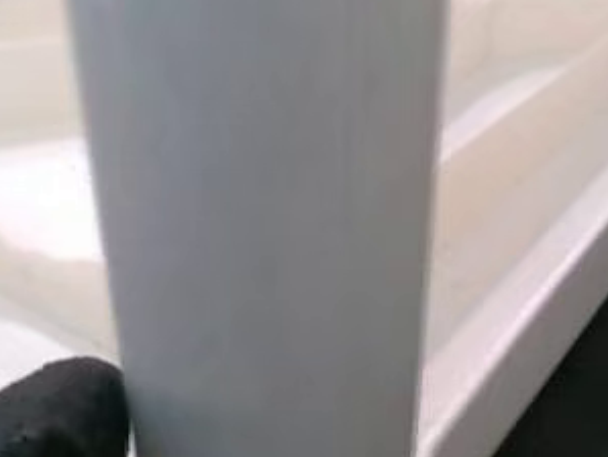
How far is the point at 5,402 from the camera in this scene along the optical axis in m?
0.077

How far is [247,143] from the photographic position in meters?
0.069

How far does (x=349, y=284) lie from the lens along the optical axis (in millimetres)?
77

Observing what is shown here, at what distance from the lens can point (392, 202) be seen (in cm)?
7.7

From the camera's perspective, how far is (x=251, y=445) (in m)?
0.082

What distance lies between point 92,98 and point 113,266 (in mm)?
17

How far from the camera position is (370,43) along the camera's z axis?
69 millimetres

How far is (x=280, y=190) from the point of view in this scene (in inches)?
2.79

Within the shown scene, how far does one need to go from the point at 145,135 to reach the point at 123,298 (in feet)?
0.063

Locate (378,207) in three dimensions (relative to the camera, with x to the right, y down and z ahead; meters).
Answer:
(0.007, -0.002, 0.075)

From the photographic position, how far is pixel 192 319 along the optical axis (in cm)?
7.7

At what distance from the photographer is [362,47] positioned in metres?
0.069

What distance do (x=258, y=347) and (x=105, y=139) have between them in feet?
0.077

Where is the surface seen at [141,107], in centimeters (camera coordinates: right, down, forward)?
(-1.4, -1.0, 7.0)

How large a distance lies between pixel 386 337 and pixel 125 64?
0.119 feet

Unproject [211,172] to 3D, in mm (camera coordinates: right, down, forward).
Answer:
(-8, -5, 70)
